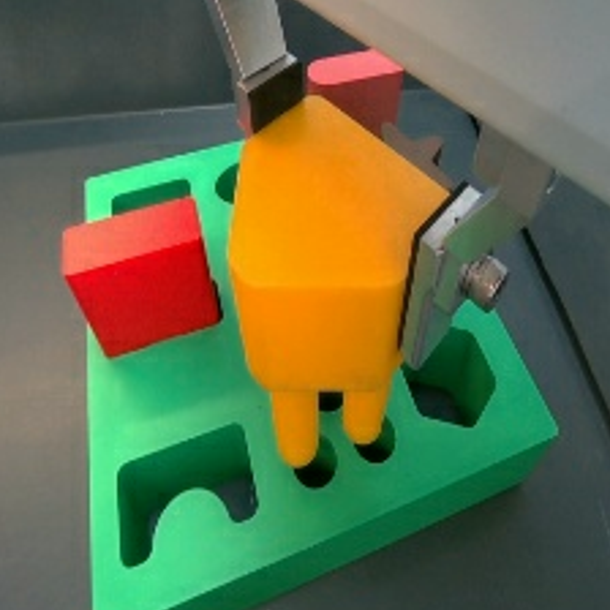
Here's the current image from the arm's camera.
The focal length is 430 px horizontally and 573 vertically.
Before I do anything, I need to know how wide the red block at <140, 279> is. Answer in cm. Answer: 6.2 cm.
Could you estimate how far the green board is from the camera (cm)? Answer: 19.3 cm.
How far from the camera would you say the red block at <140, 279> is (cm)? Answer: 20.4 cm.
